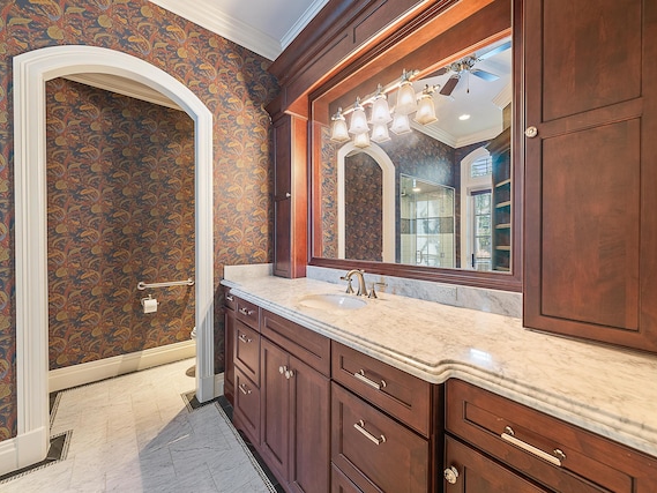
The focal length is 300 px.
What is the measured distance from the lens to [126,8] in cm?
201

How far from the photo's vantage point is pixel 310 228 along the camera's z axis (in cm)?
246

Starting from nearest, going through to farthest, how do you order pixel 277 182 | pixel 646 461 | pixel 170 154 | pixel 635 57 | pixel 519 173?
pixel 646 461 < pixel 635 57 < pixel 519 173 < pixel 277 182 < pixel 170 154

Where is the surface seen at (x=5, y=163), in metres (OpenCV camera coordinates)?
(-1.73, -0.45, 1.69)

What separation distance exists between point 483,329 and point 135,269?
9.96 ft

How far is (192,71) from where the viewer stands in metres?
2.26

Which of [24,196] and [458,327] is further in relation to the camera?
[24,196]

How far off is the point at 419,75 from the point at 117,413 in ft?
10.0

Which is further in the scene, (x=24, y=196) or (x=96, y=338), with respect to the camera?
(x=96, y=338)

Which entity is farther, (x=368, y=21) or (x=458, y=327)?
(x=368, y=21)

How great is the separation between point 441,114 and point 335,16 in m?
0.86

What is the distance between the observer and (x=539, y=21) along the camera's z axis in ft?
3.21

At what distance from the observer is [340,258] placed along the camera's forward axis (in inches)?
88.5

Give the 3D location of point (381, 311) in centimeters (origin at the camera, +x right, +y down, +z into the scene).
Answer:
(25, 30, 137)

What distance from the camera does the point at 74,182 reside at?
2.60 m

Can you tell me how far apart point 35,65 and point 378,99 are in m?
1.96

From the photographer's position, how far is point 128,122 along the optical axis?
112 inches

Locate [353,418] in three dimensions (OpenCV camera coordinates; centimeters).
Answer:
(9, 61, 105)

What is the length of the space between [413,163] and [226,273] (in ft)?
5.36

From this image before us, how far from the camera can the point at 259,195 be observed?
101 inches

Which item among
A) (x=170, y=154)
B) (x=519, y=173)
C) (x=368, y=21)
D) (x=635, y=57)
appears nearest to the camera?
(x=635, y=57)

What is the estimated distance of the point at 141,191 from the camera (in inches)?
115

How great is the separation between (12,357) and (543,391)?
8.13 feet
